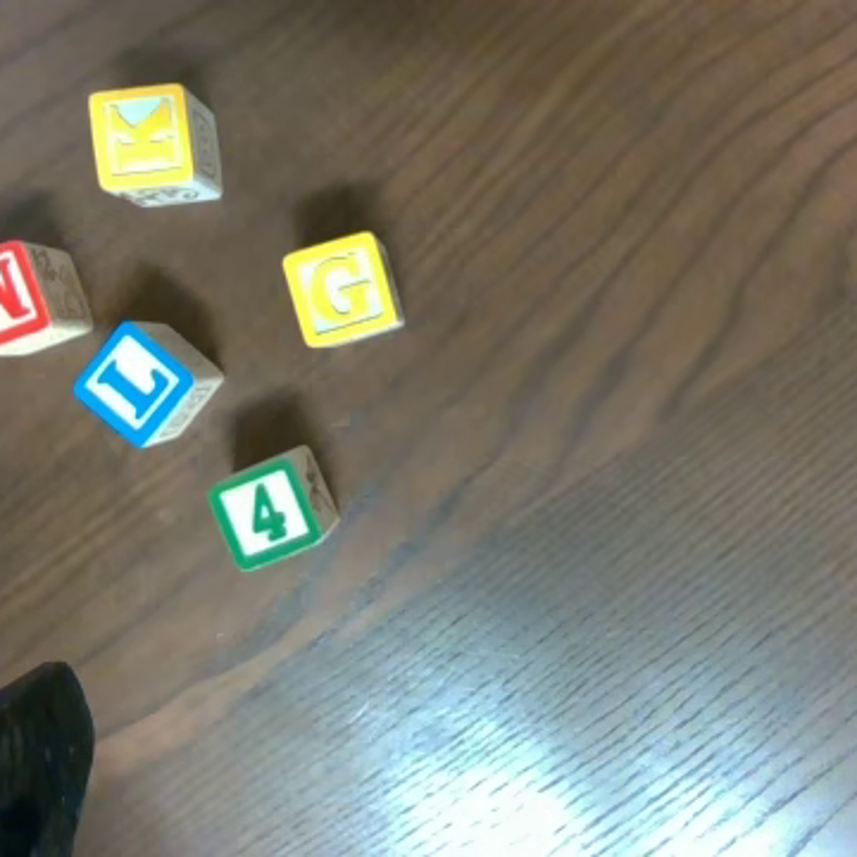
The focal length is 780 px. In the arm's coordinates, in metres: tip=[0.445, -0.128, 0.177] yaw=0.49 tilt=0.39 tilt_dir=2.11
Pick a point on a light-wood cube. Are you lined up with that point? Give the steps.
Light-wood cube: at (270, 503)
Where the gripper would land: (469, 499)
Gap right in the picture ≈ -0.064 m
Gap up in the picture ≈ 0.003 m
Picture right, in the arm's axes = (cos(yaw), sin(yaw)) = (cos(0.49), sin(0.49)) = (0.882, 0.471)
Picture up, in the arm's axes = (-sin(yaw), cos(yaw)) = (-0.471, 0.882)
Move = gap right * picture right + gap up * picture up = -0.064 * (0.882, 0.471) + 0.003 * (-0.471, 0.882) = (-0.058, -0.027) m
New position = tip + move = (0.445, -0.128) + (-0.058, -0.027) = (0.387, -0.155) m
Distance to move = sqrt((-0.058)^2 + (-0.027)^2) = 0.064 m
Lined up (within 0.02 m)? 0.064 >= 0.02, so no
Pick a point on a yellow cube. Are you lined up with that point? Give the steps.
Yellow cube: at (334, 272)
Where the gripper would land: (469, 499)
Gap right in the picture ≈ -0.043 m
Gap up in the picture ≈ 0.076 m
Picture right, in the arm's axes = (cos(yaw), sin(yaw)) = (cos(0.49), sin(0.49)) = (0.882, 0.471)
Picture up, in the arm's axes = (-sin(yaw), cos(yaw)) = (-0.471, 0.882)
Move = gap right * picture right + gap up * picture up = -0.043 * (0.882, 0.471) + 0.076 * (-0.471, 0.882) = (-0.074, 0.047) m
New position = tip + move = (0.445, -0.128) + (-0.074, 0.047) = (0.371, -0.081) m
Distance to move = sqrt((-0.074)^2 + 0.047^2) = 0.088 m
Lined up (within 0.02 m)? 0.088 >= 0.02, so no
